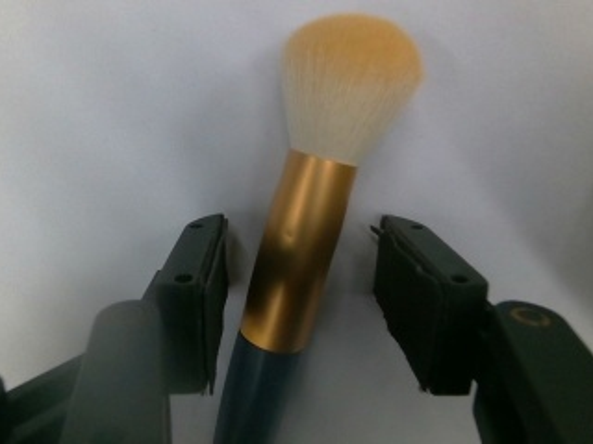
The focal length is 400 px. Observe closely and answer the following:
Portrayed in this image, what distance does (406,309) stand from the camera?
80mm

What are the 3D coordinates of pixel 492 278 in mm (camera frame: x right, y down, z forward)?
(51, 15, 110)

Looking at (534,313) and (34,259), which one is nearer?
(534,313)

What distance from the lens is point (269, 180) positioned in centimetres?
10.3

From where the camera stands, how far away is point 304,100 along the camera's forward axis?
8.1 cm

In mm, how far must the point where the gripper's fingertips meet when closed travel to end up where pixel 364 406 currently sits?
49

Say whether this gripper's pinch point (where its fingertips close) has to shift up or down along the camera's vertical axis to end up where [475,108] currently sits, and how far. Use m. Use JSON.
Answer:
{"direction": "up", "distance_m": 0.035}

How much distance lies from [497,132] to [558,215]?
2.7 centimetres

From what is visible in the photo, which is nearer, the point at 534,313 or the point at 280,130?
the point at 534,313

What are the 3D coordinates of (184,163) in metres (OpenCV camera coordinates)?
(-0.029, -0.015, 0.101)

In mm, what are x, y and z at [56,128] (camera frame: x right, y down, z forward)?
(-61, -24, 97)

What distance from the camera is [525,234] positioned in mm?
109

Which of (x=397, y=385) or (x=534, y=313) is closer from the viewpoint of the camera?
(x=534, y=313)

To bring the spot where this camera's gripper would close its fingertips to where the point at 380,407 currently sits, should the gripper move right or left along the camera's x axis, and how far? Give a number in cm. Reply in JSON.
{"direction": "right", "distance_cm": 2.3}

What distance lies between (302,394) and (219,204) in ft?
0.191

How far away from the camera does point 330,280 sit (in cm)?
10.8

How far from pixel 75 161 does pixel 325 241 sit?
6.7 cm

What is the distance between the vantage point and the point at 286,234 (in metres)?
0.088

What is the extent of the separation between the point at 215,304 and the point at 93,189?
0.165 ft

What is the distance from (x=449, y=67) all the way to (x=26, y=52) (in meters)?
0.104

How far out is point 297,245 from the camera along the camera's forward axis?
0.087 metres

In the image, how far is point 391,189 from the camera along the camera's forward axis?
4.13 inches

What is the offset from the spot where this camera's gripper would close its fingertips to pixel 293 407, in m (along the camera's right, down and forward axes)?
(-0.001, 0.046, 0.001)

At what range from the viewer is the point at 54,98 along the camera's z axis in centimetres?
9.6

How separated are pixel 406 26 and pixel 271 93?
36mm
